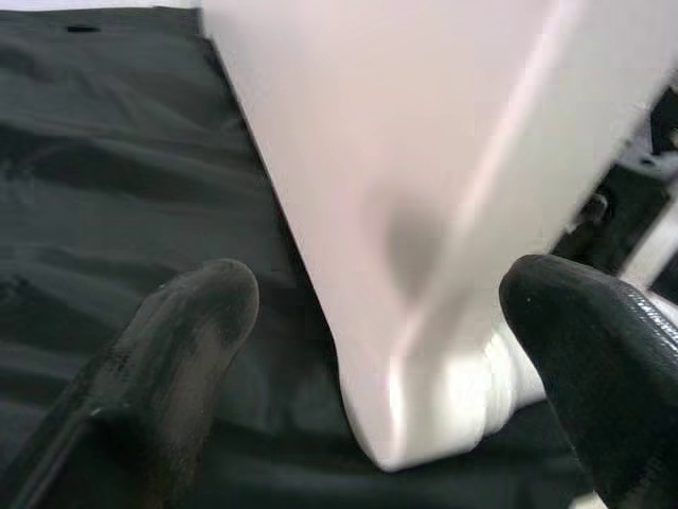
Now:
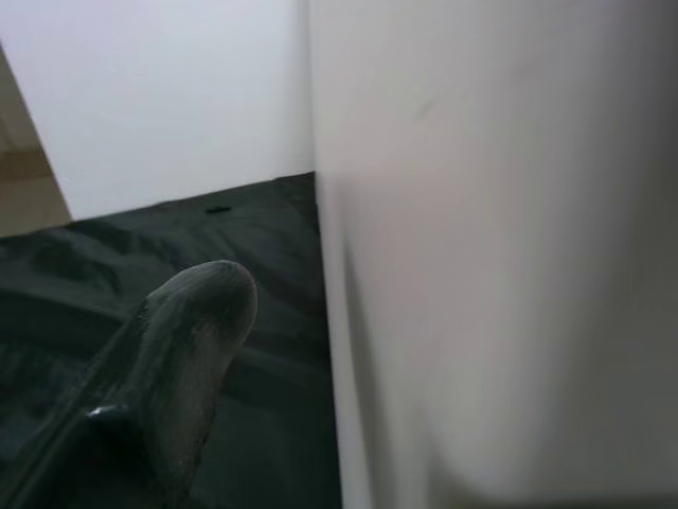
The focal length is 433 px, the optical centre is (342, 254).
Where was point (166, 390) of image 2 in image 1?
on the gripper
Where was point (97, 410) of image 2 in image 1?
on the gripper
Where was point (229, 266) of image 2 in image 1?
on the gripper
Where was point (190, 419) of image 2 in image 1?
on the gripper
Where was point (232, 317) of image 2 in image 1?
on the gripper
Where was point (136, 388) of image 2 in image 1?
on the gripper
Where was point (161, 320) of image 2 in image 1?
on the gripper
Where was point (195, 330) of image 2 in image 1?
on the gripper
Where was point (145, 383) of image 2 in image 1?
on the gripper
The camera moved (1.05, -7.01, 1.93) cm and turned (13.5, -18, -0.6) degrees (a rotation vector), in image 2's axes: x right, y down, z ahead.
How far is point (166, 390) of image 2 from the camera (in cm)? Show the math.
Same point in image 1: it moves with the camera, so can't triangulate
Depth ≈ 6.1 cm
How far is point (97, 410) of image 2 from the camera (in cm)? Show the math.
Same point in image 1: it moves with the camera, so can't triangulate
Depth ≈ 5.6 cm
